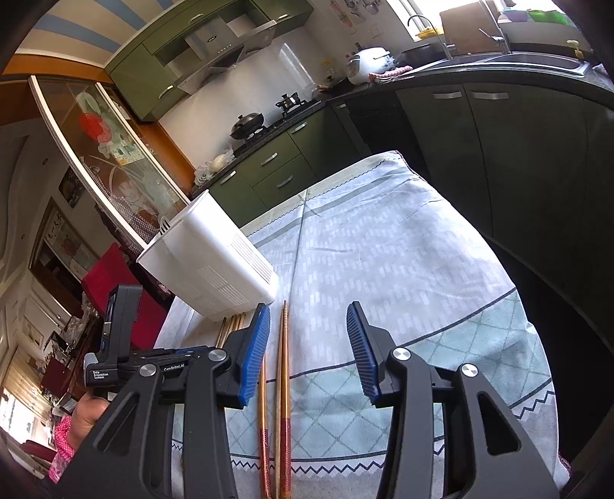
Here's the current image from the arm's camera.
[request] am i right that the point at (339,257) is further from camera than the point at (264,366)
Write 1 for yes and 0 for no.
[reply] 1
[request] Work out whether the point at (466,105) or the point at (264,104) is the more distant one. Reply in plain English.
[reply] The point at (264,104) is more distant.
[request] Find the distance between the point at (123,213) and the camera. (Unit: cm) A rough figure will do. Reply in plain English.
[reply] Its depth is about 86 centimeters.
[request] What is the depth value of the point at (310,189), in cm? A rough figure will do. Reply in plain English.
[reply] The camera is 51 centimeters from the point at (310,189).
